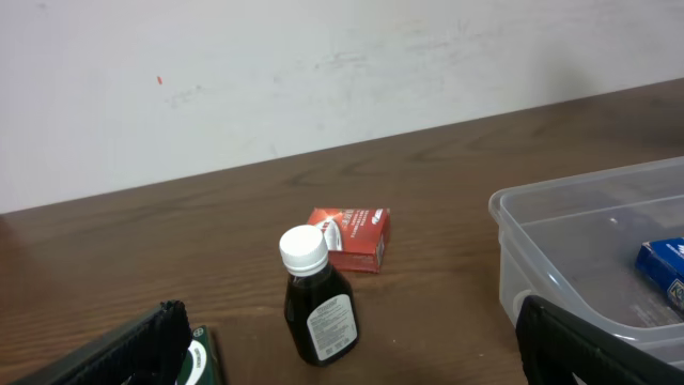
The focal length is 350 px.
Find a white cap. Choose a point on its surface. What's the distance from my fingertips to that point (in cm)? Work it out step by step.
Where the fingertips would meet: pixel (341, 316), depth ≈ 9.5 cm
White cap: pixel (302, 242), depth ≈ 22.3 cm
Ahead = object depth - fingertip depth = 22.3 - 9.5 = 12.8 cm
Right of the fingertips ≈ -2.6 cm
Down from the fingertips ≈ -0.2 cm
Total distance = sqrt(ahead^2 + right^2 + down^2) = sqrt(12.8^2 + (-2.6)^2 + (-0.2)^2) = 13.1 cm
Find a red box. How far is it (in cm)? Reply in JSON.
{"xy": [355, 228], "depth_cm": 35.0}
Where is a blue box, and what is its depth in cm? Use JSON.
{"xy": [661, 252], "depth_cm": 26.6}
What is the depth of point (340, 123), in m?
0.590
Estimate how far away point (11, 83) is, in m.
0.500
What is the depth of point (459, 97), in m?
0.592
